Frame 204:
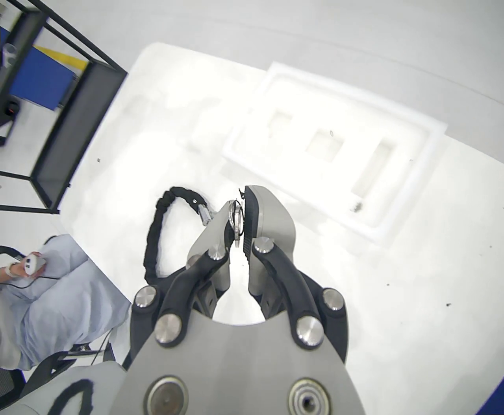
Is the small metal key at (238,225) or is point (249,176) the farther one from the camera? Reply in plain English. Point (249,176) is further away.
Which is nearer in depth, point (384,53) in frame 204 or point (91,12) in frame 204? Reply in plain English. Point (384,53) in frame 204.
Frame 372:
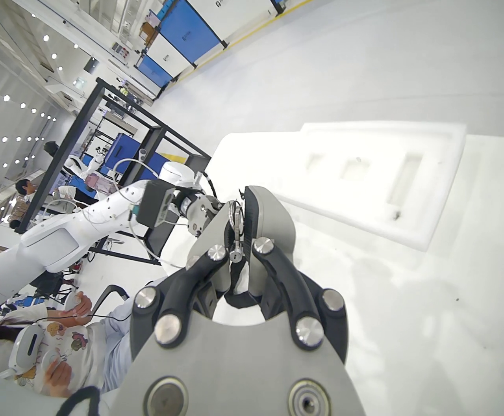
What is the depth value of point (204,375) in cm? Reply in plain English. 4.8 centimeters from the camera.
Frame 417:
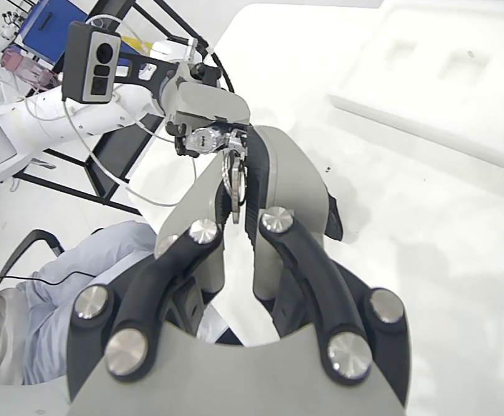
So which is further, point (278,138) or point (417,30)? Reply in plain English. Point (417,30) lies farther out.
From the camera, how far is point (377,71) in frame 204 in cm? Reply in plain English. Somewhere near 85.7 centimeters.
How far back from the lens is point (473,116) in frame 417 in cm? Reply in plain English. Around 33.9 centimeters.
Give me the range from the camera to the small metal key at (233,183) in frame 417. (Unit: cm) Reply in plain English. About 11.1 centimeters from the camera.
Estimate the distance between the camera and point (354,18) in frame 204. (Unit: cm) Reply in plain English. 90.8 centimeters.
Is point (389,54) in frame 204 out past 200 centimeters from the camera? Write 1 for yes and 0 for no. 0
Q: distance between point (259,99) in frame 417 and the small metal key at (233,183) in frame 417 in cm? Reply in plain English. Roughly 50.9 centimeters.
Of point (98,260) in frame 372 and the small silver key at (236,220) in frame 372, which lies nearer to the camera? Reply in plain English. It looks like the small silver key at (236,220) in frame 372 is nearer.
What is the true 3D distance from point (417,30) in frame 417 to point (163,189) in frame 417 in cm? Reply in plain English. I'd say 57.2 centimeters.
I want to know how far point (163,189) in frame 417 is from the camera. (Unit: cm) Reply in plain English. Looks like 66.7 centimeters.
